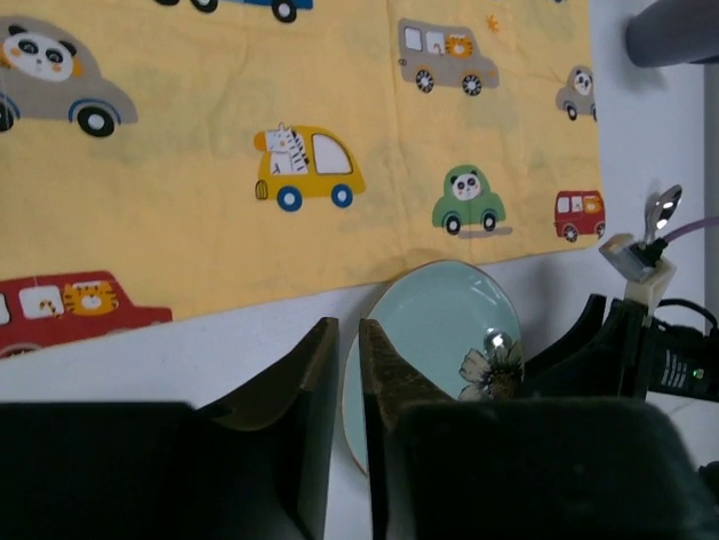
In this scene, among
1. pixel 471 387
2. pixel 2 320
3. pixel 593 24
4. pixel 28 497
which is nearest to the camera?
pixel 28 497

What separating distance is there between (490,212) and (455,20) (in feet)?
0.56

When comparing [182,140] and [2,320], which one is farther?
[182,140]

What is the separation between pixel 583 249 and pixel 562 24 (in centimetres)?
23.8

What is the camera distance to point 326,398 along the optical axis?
120mm

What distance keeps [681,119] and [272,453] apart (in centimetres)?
74.8

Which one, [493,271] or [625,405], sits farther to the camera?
[493,271]

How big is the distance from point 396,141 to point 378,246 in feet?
0.28

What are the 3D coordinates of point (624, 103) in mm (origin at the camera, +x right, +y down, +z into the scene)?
(317, -199, 529)

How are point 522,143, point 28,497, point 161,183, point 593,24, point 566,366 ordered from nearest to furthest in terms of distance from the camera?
point 28,497, point 161,183, point 566,366, point 522,143, point 593,24

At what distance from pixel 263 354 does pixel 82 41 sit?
0.21 m

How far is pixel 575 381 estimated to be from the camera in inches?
14.81

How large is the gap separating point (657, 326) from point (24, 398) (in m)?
0.44

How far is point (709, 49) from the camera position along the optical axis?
47.9 cm

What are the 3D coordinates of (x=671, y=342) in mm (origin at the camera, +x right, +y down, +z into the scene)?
(260, 61, 365)

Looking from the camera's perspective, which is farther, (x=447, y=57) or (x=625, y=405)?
(x=447, y=57)

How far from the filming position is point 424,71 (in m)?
0.37

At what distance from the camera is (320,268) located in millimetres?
328

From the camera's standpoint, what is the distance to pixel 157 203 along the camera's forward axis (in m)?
0.27

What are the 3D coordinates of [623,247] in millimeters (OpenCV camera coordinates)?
(227, -19, 379)

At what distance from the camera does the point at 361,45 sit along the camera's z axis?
1.110ft

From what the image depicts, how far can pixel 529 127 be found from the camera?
43.9 centimetres

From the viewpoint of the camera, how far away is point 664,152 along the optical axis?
1.914 feet
